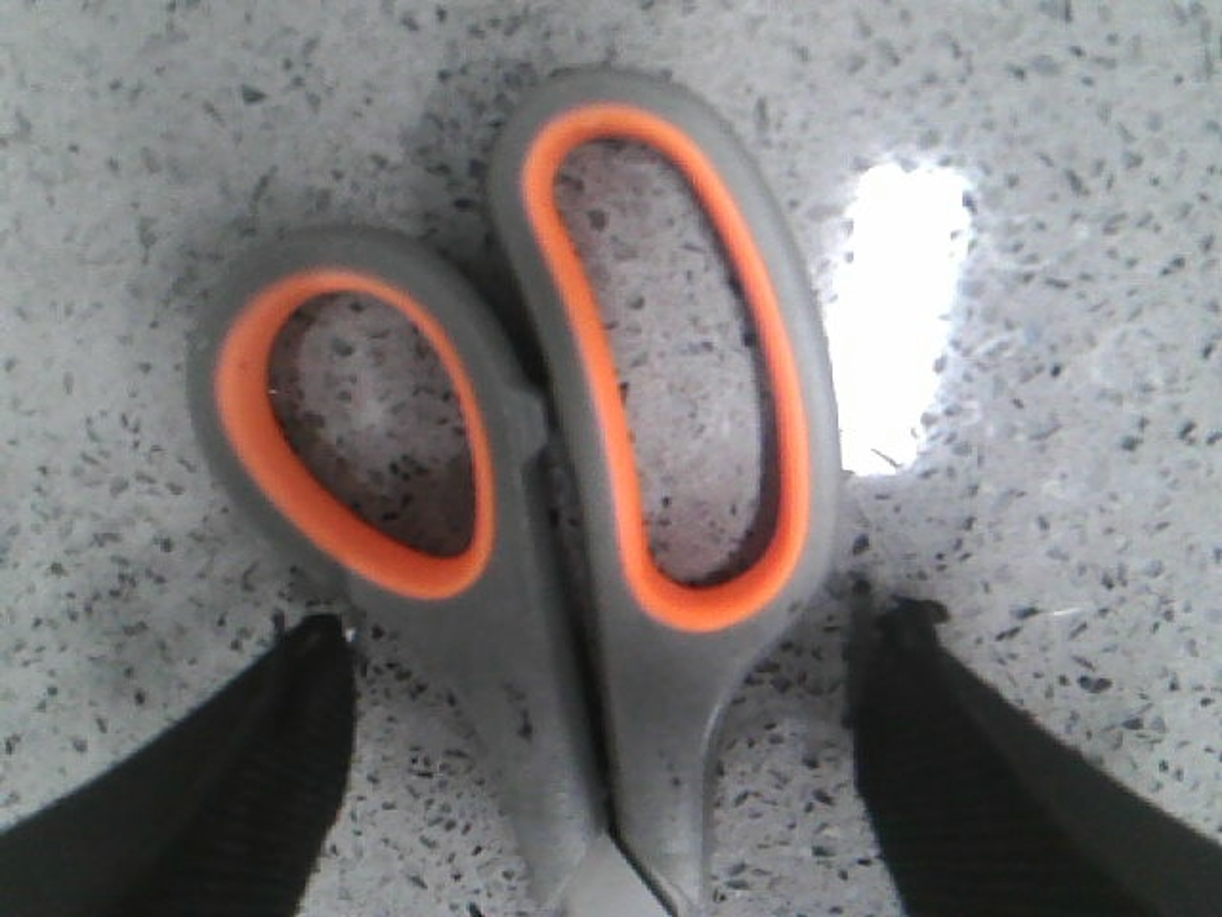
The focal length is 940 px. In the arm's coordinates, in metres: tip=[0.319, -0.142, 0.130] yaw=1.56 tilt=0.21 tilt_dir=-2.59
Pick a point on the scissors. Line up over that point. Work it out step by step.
Scissors: pixel (657, 696)
Going straight down, the gripper lands at: (609, 688)
Error right in the image ~ 0.006 m
Error up in the image ~ -0.001 m
Image right, in the arm's axes = (cos(yaw), sin(yaw)) = (cos(1.56), sin(1.56)) = (0.011, 1.000)
Image up, in the arm's axes = (-sin(yaw), cos(yaw)) = (-1.000, 0.011)
Move = error right * image right + error up * image up = 0.006 * (0.011, 1.000) + (-0.001) * (-1.000, 0.011) = (0.001, 0.006) m
New position = tip + move = (0.319, -0.142) + (0.001, 0.006) = (0.320, -0.136) m
Distance to move = sqrt(0.001**2 + 0.006**2) = 0.006 m
Lined up to begin with (within 0.02 m)? 0.006 < 0.02, so yes
